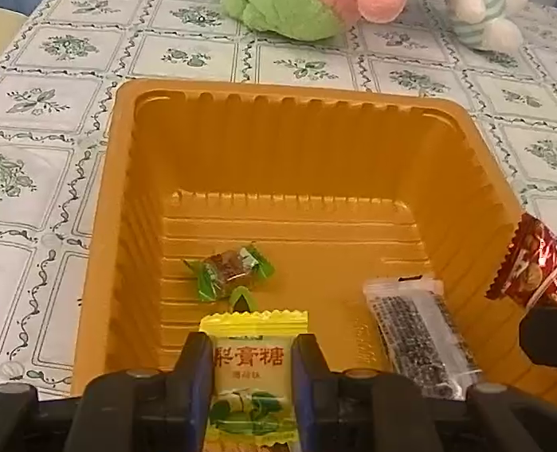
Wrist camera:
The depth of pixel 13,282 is 29.4 centimeters.
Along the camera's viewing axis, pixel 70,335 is 27.7 centimeters out.
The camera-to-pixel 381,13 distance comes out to 44.7 centimeters.
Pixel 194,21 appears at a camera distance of 53.3 centimeters.
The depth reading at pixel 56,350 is 27.0 centimeters.
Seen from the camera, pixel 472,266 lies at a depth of 31.4 centimeters.
